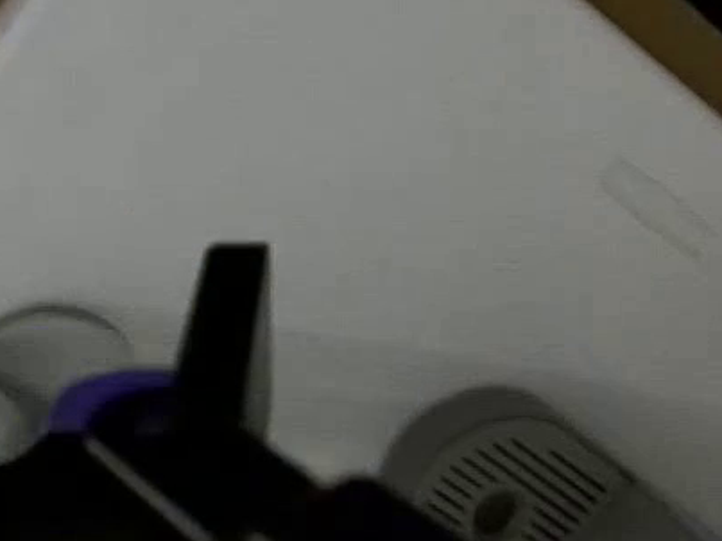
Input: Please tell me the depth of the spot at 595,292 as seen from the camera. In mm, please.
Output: 637 mm, roughly.
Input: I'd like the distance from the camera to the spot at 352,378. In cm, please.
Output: Looks like 60.7 cm.
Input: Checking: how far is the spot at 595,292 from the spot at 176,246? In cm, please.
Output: About 20.9 cm apart.
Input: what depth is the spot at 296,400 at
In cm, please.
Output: Maybe 60.1 cm.
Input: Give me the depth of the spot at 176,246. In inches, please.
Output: 21.9 in, roughly.
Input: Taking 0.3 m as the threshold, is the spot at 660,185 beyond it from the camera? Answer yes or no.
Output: yes
